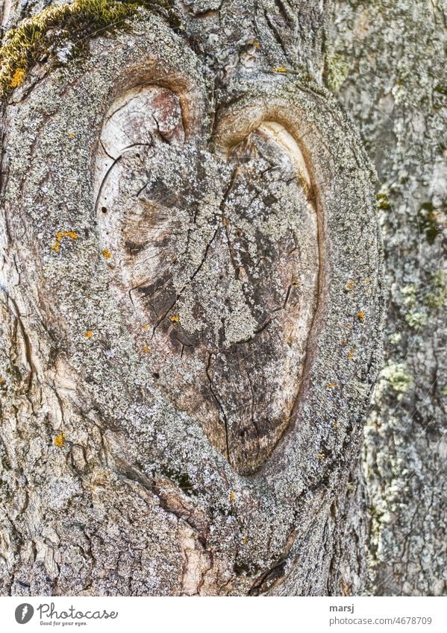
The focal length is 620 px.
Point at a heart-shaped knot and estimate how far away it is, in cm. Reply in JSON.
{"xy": [213, 267], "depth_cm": 40.4}
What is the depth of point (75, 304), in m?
0.360
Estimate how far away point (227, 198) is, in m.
0.407
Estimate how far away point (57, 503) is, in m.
0.367
